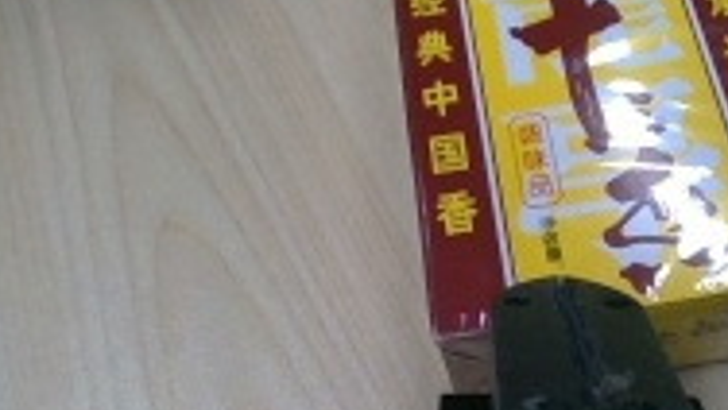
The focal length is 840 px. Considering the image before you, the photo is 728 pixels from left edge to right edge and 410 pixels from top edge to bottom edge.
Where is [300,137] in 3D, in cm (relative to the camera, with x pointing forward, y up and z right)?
(16.6, 1.3, -1.2)

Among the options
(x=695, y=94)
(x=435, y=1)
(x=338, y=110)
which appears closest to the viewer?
(x=695, y=94)

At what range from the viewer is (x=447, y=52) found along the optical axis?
0.138 metres

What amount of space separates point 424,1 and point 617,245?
0.057 m

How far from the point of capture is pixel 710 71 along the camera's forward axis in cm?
12.4

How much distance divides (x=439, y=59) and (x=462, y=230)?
3.2cm

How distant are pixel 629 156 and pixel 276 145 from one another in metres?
0.072

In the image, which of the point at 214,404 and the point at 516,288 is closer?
the point at 516,288

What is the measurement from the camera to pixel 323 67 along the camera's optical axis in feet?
0.574

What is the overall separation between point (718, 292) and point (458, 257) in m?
0.035

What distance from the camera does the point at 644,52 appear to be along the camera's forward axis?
12.9 cm

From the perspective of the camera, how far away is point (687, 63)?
12.6 cm

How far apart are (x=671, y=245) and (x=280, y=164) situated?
0.079 metres

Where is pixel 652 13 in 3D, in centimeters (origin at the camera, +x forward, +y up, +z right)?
(13.3, 3.1, 4.6)

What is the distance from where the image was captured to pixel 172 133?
174mm

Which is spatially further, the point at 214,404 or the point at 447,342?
the point at 214,404

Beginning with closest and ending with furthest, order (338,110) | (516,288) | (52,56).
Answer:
(516,288)
(338,110)
(52,56)

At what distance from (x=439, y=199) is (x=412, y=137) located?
0.041 ft

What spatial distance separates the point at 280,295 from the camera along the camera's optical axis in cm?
14.8

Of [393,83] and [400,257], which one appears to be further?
[393,83]

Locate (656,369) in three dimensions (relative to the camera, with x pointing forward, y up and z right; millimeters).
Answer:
(75, -15, 27)

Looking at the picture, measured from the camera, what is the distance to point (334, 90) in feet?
0.560

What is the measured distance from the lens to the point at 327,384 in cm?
13.6
